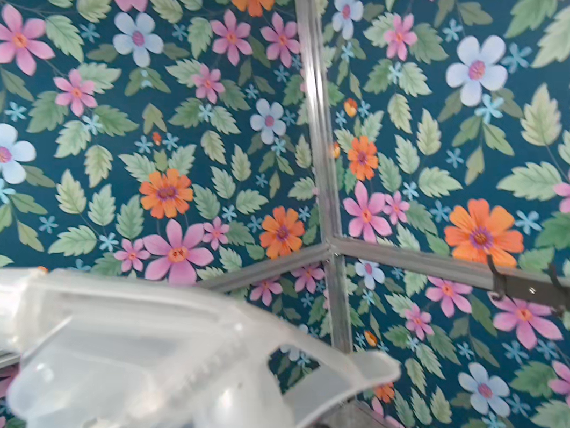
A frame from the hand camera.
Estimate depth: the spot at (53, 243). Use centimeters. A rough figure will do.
approximately 59 centimeters
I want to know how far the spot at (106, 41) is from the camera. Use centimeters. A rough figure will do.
approximately 63 centimeters
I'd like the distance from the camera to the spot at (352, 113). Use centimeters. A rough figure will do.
approximately 81 centimeters
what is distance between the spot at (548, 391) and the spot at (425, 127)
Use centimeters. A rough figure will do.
approximately 43 centimeters
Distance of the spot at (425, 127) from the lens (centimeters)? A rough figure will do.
approximately 67 centimeters
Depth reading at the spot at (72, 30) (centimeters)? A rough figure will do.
approximately 60 centimeters
